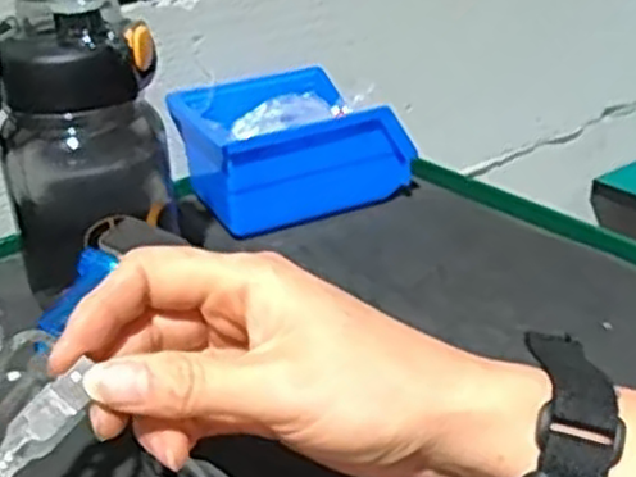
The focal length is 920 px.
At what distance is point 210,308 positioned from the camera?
311mm

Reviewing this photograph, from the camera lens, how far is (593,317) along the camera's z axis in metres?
0.493

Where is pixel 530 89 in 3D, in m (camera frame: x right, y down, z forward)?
(0.206, -0.145, 0.904)

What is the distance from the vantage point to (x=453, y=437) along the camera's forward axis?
292mm

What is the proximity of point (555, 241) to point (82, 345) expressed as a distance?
35.4 cm

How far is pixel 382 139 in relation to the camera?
2.001ft

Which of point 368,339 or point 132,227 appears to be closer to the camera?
point 368,339

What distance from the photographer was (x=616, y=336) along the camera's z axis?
0.475 m

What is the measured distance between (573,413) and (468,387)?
3.5 centimetres

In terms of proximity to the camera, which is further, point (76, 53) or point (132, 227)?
point (76, 53)

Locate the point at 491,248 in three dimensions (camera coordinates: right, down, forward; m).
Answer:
(0.108, 0.006, 0.570)

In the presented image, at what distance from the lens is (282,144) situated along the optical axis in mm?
583

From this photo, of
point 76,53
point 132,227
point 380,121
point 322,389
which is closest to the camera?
point 322,389

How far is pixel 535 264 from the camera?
1.797ft

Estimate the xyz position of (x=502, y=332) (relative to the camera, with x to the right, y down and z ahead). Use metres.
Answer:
(0.096, 0.049, 0.480)

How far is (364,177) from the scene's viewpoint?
0.622 metres

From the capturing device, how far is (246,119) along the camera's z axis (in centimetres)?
62.7

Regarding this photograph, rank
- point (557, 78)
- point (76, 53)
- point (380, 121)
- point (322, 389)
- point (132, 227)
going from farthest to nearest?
point (557, 78), point (380, 121), point (76, 53), point (132, 227), point (322, 389)

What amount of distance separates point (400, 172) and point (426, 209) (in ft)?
0.101

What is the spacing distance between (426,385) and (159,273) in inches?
3.74

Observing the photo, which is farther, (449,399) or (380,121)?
(380,121)

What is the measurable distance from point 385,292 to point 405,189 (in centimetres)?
13.9

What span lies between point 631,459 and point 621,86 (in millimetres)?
749
